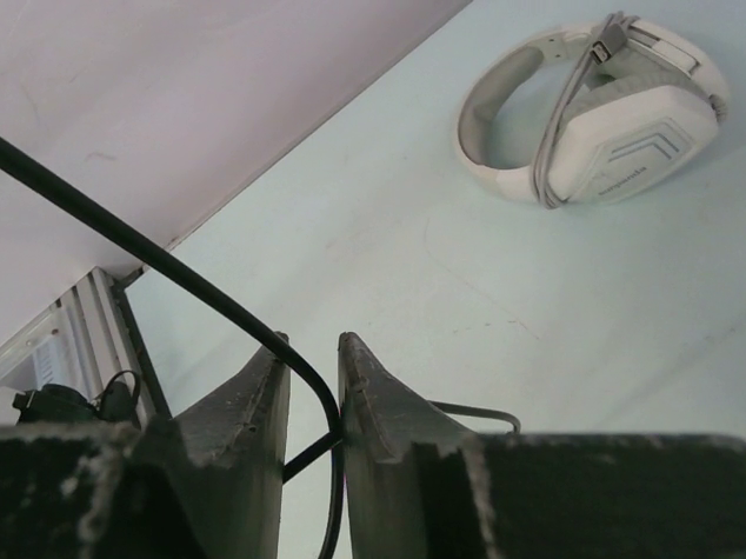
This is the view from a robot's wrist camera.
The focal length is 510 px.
1. After a forward step of 18 in, would the gripper's fingertips sit short of the earcup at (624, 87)? Return JSON.
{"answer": false}
2. From the camera's view, is the earcup to the left of my hand? Return JSON.
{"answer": false}
3. What lateral direction in this image must the white headphones travel to become aligned with the gripper? Return JSON.
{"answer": "left"}
